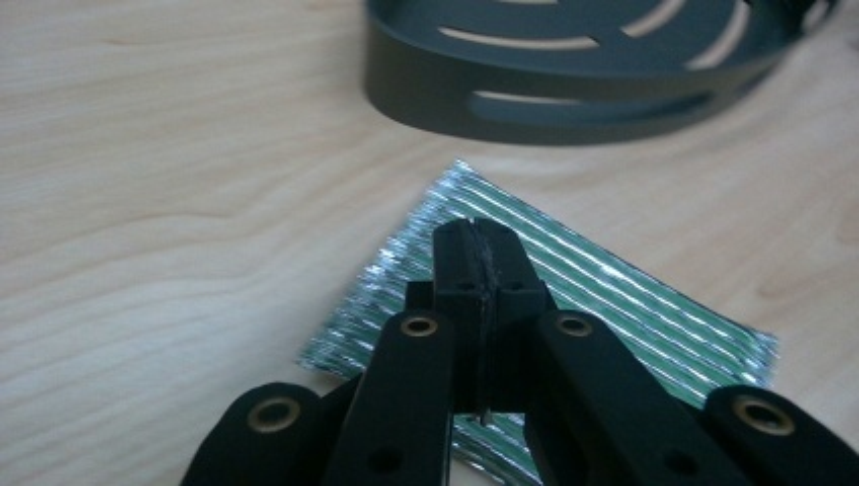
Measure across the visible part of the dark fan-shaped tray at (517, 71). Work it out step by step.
Physical span ≈ 18.2 cm
Opposite edges: (367, 71), (768, 71)
Span in the image = 768 - 367 = 401 px
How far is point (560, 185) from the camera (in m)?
0.187
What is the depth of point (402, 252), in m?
0.161
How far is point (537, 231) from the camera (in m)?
0.172
